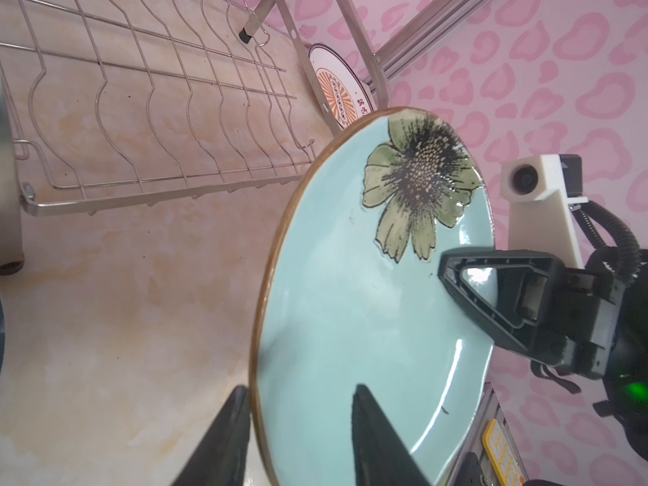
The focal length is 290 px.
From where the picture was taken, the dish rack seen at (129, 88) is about 10.6 in away.
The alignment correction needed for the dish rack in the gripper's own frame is 6.1 in left and 3.2 in up.
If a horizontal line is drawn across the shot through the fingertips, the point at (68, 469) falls below it.
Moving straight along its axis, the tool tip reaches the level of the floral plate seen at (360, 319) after 2.1 in.
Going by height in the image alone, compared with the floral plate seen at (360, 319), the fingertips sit lower.
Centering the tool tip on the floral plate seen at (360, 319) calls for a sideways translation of 1.3 in right.
